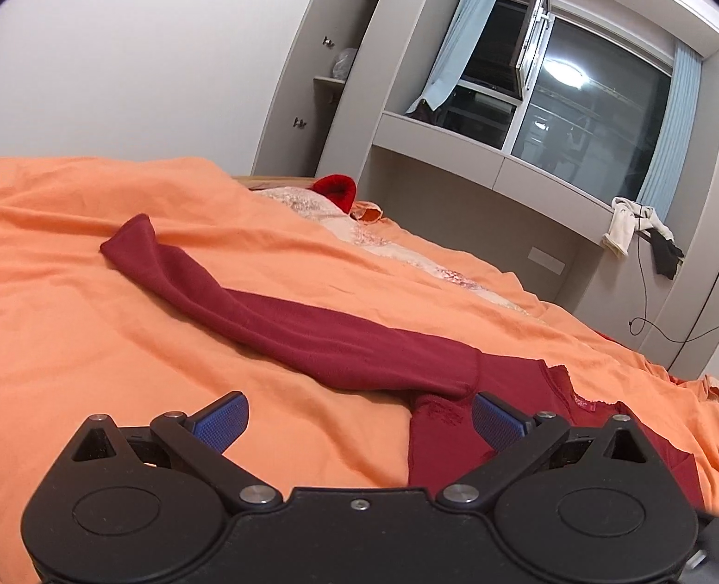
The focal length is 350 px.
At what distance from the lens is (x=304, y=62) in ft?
5.63

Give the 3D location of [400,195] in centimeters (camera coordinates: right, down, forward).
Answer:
(28.0, -66.4, 230.6)

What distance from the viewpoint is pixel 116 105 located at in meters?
0.98

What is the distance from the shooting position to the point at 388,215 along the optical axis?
7.787 ft

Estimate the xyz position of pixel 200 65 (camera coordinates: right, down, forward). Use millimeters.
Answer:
(-723, -1047, 1213)

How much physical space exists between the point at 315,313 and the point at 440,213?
203.1 centimetres

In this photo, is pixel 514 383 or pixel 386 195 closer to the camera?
pixel 514 383

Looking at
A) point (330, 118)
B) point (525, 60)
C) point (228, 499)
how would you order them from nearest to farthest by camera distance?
point (228, 499) < point (525, 60) < point (330, 118)

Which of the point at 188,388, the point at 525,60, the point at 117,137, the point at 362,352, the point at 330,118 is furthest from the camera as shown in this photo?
the point at 330,118

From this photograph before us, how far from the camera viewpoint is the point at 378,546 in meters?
0.05

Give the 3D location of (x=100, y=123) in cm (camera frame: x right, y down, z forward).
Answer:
(-101.7, -68.4, 95.5)

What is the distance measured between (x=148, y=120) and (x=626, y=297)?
2.44m

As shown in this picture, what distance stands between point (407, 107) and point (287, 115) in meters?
0.73

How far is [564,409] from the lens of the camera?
0.34 metres

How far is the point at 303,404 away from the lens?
238mm

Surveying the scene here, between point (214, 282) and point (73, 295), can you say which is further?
point (214, 282)

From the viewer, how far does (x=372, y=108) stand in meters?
1.74

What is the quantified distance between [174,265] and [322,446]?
249mm

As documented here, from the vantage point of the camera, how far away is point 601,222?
141.0cm

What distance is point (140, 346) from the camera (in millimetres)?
224

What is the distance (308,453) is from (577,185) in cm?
265.0

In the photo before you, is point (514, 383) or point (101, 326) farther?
point (514, 383)

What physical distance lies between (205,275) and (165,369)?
0.14 meters
